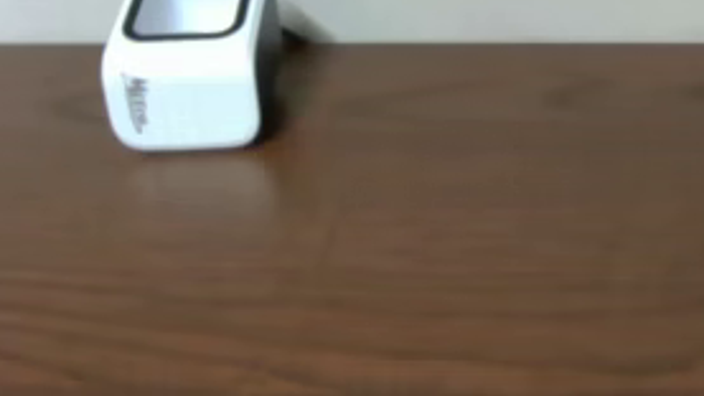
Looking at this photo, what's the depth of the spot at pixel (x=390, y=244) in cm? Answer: ~40.9 centimetres.
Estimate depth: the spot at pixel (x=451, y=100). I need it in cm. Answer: ~53.0 centimetres.
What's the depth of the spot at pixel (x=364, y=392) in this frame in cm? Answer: ~33.1 centimetres.
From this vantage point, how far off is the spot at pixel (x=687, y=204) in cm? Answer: ~40.5 centimetres.
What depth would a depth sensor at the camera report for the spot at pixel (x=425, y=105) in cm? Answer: ~52.7 centimetres.
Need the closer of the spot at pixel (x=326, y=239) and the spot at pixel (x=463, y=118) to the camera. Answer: The spot at pixel (x=326, y=239).
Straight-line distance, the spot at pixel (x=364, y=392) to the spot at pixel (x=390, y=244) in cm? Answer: ~9.6 centimetres.
